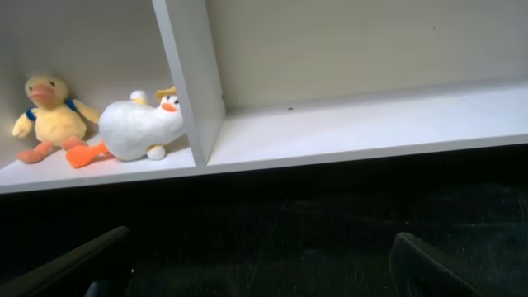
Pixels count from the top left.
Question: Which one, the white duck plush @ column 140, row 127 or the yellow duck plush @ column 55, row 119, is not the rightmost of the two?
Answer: the yellow duck plush

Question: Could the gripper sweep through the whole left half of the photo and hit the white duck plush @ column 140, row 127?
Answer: yes

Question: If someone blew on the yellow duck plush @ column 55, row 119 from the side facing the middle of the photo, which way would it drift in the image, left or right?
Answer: left

